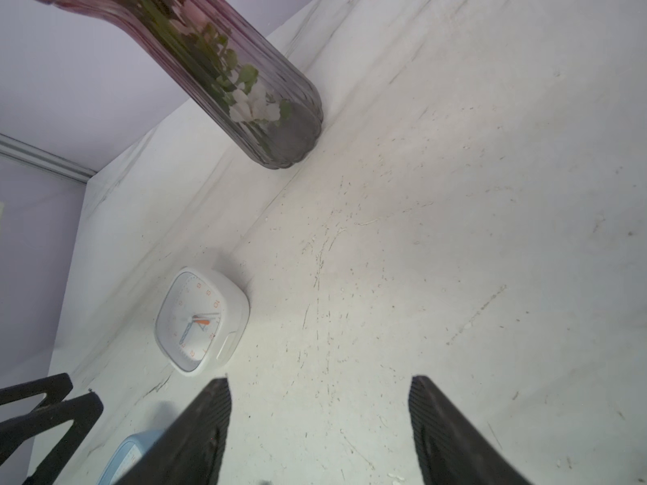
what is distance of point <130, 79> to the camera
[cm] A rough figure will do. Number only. 46
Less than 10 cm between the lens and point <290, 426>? no
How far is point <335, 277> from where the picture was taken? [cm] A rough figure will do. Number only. 25
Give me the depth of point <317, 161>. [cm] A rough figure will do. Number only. 29
